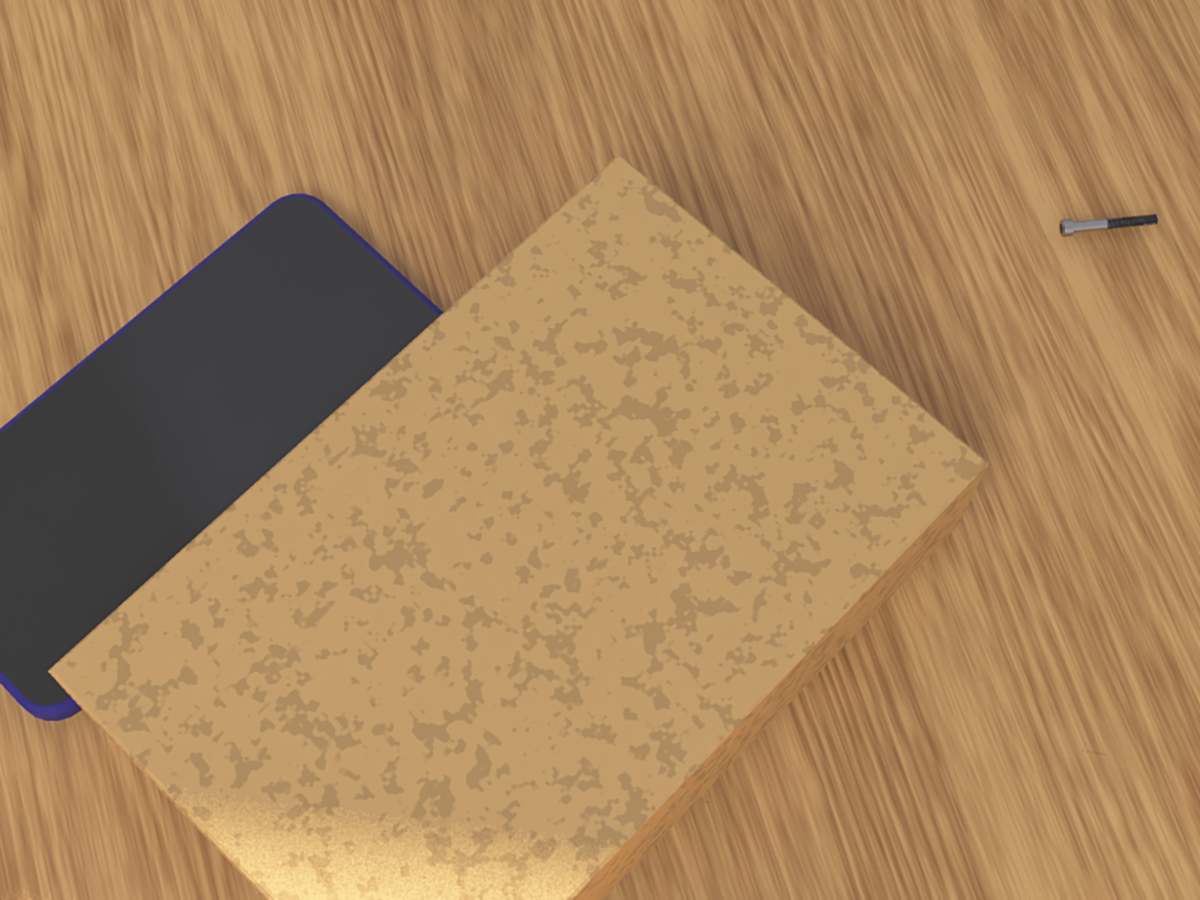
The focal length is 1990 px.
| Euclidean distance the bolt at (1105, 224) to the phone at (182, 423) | 24.5 centimetres |
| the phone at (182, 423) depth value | 49.5 centimetres |
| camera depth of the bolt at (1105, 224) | 52.4 centimetres |
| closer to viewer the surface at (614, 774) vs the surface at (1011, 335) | the surface at (614, 774) |
